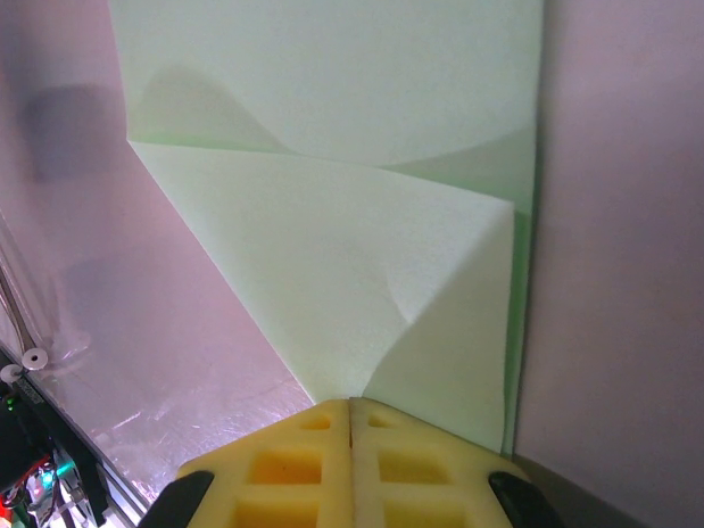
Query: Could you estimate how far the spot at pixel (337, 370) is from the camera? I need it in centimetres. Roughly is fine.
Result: Approximately 9 centimetres.
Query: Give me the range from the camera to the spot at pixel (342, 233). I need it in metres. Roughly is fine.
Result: 0.08 metres, roughly.
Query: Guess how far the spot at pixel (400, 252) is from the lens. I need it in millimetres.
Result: The camera is 72 millimetres from the spot at pixel (400, 252).
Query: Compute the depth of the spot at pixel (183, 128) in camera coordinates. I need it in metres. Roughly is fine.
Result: Close to 0.10 metres.
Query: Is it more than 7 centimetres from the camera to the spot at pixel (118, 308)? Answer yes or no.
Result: yes
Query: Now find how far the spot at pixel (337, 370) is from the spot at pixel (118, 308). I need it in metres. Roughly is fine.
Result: About 0.11 metres.
